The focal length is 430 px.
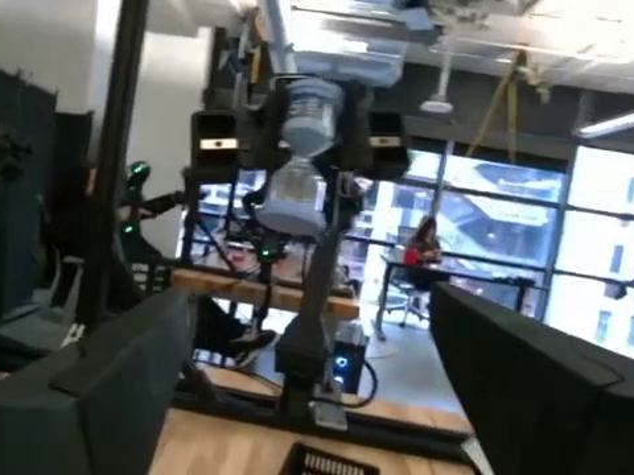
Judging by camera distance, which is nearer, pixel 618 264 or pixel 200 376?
pixel 200 376

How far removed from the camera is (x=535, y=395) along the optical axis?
0.072m

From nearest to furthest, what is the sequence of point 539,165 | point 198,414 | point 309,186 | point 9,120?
point 309,186, point 198,414, point 9,120, point 539,165

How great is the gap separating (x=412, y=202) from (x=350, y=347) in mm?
2570

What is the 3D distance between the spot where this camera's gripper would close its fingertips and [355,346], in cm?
222.7

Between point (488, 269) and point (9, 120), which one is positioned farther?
point (488, 269)

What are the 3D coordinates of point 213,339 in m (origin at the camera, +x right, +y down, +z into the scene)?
(-0.503, 0.493, 2.032)

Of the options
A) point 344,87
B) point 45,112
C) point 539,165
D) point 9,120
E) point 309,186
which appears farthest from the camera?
point 539,165

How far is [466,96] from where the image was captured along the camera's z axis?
171.05 inches

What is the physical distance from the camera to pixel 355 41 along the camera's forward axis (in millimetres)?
3621

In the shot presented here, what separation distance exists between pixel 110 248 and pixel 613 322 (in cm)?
476.3

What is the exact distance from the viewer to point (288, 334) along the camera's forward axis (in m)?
0.690

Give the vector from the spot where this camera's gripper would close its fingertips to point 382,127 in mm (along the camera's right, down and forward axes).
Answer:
(56, -114, 271)

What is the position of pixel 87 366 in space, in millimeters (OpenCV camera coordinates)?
(-35, 20, 63)

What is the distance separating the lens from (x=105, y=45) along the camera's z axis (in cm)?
358.3

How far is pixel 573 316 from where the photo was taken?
14.573ft

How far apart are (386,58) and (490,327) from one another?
3.979 meters

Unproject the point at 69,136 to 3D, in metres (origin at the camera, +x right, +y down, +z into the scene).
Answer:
(-2.161, -0.883, 3.521)

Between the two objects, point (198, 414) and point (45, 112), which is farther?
point (45, 112)

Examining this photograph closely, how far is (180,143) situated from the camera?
11.327 feet

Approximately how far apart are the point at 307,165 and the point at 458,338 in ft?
0.669

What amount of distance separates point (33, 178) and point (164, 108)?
45.83 inches

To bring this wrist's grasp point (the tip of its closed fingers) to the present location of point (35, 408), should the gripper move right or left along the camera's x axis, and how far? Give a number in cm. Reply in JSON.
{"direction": "left", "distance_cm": 3.5}

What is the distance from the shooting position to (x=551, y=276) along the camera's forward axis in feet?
14.623

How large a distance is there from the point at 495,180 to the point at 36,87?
4.192m

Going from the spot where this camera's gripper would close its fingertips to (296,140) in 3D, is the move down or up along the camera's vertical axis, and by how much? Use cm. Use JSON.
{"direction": "up", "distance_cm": 8.2}

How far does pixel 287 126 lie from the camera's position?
28.6cm
